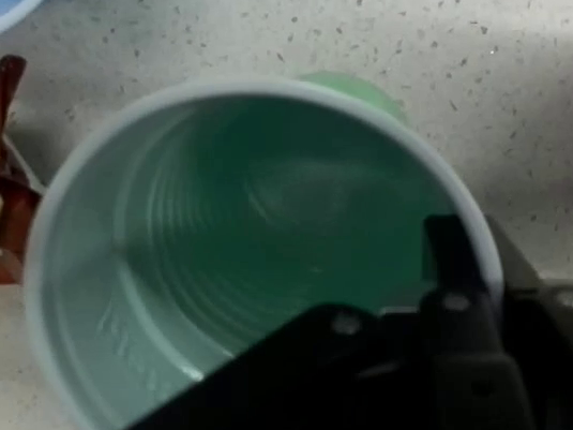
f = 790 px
So how far away from us is the point at (560, 300) in this picture?
12.5 centimetres
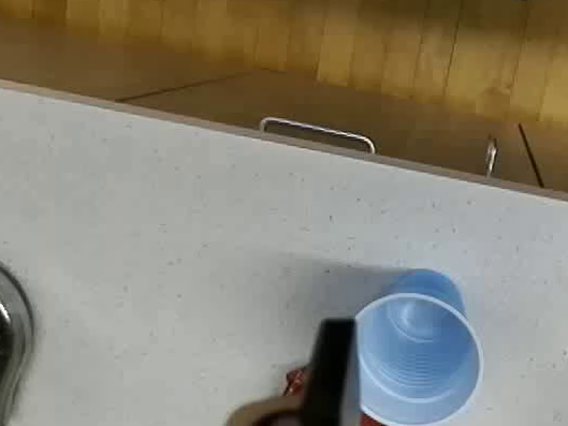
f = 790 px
So how far away from us is the point at (157, 121) in this picture?
61.8 centimetres
